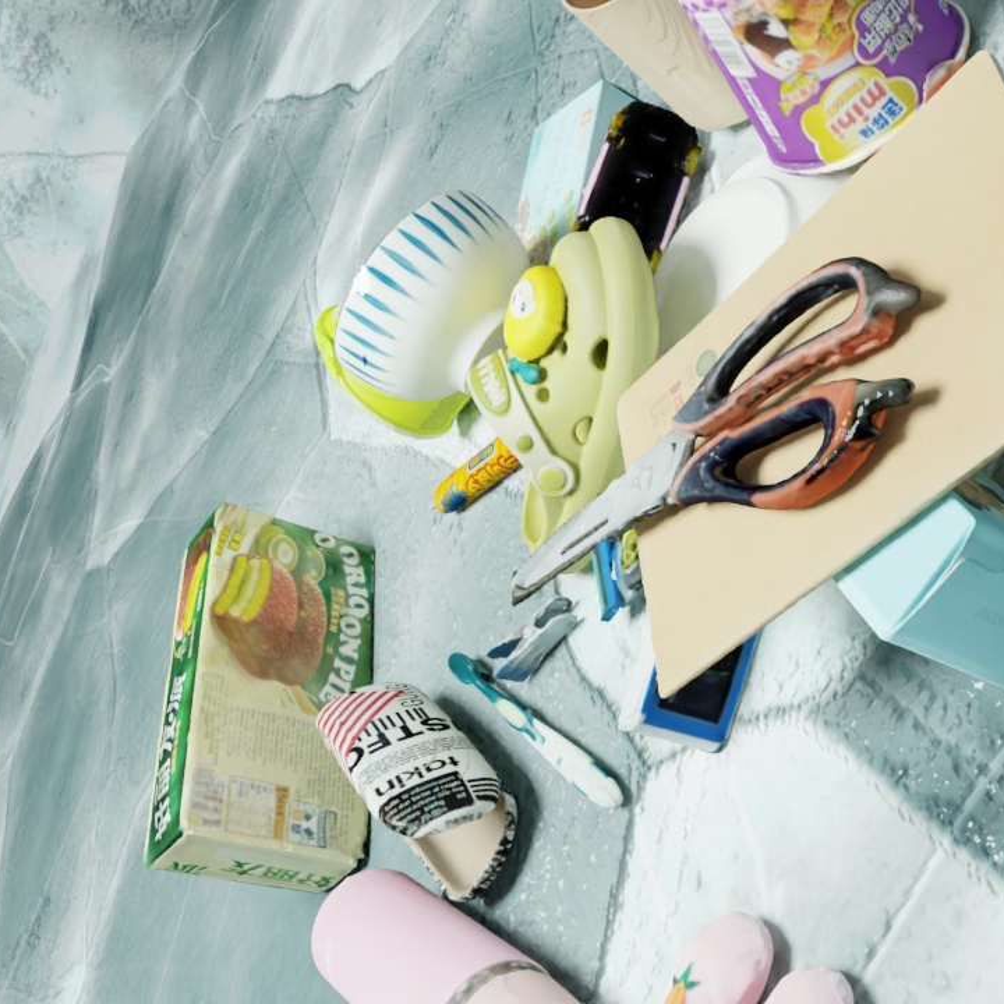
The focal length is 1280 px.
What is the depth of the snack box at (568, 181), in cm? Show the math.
Edge pixels: (615, 86), (532, 262)
True span: about 11.5 cm
Span in pixels = sqrt((615 - 532)^2 + (262 - 86)^2) = 195 px
Distance = focal length * true span / span in pixels = 1280 * 11.5 / 195 = 75.5 cm
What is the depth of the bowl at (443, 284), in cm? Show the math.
Edge pixels: (479, 198), (379, 391)
True span: about 11.6 cm
Span in pixels = sqrt((479 - 379)^2 + (391 - 198)^2) = 217 px
Distance = focal length * true span / span in pixels = 1280 * 11.6 / 217 = 68.4 cm
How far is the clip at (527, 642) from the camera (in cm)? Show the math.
Edge pixels: (490, 672), (573, 605)
True span: about 5.7 cm
Span in pixels = sqrt((573 - 490)^2 + (672 - 605)^2) = 107 px
Distance = focal length * true span / span in pixels = 1280 * 5.7 / 107 = 68.2 cm
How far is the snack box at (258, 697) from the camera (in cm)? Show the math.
Edge pixels: (294, 524), (253, 884)
True span: about 23.2 cm
Span in pixels = sqrt((294 - 253)^2 + (884 - 524)^2) = 362 px
Distance = focal length * true span / span in pixels = 1280 * 23.2 / 362 = 82.0 cm
